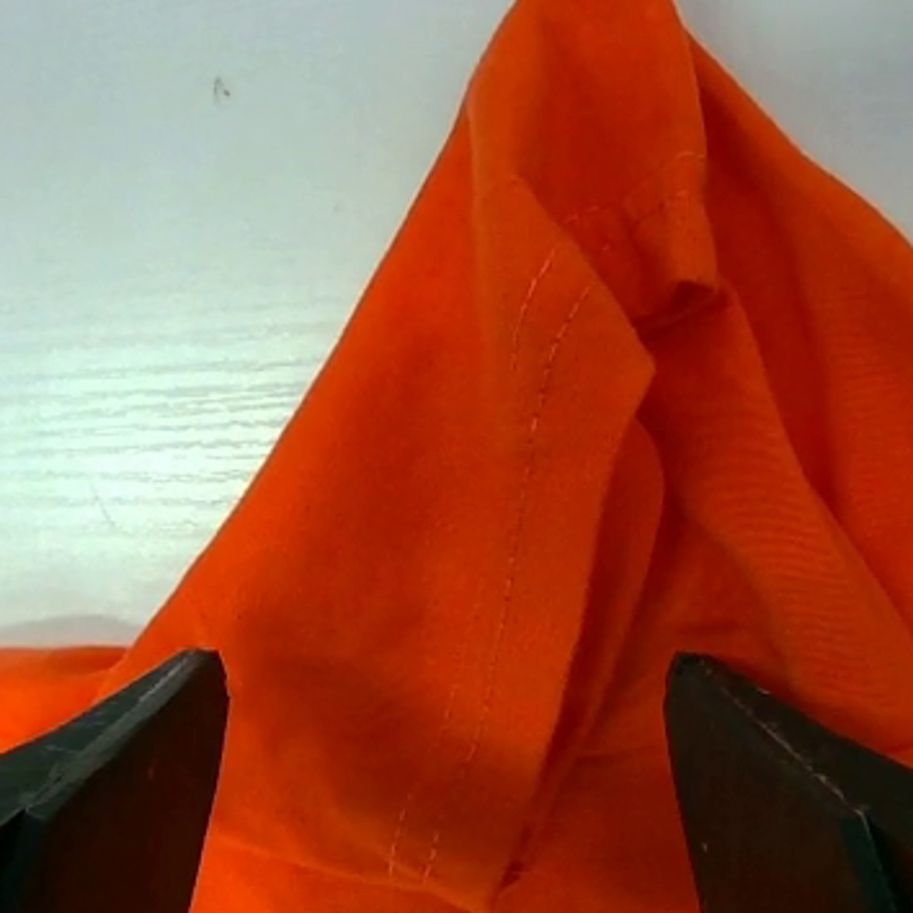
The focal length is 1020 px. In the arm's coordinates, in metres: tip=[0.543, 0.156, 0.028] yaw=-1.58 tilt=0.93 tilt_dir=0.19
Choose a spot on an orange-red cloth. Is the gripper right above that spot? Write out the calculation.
Orange-red cloth: pixel (702, 499)
Spot straight below the gripper: (458, 668)
Offset right in the picture ≈ 0.037 m
Offset up in the picture ≈ 0.026 m
Picture right, in the arm's axes = (cos(yaw), sin(yaw)) = (cos(-1.58), sin(-1.58)) = (-0.009, -1.000)
Picture up, in the arm's axes = (-sin(yaw), cos(yaw)) = (1.000, -0.009)
Move = offset right × picture right + offset up × picture up = 0.037 × (-0.009, -1.000) + 0.026 × (1.000, -0.009) = (0.026, -0.037) m
New position = tip + move = (0.543, 0.156) + (0.026, -0.037) = (0.569, 0.119) m
Length of the move = √(0.026² + (-0.037)²) = 0.045 m
Lined up (within 0.02 m)? 0.045 ≥ 0.02, so no
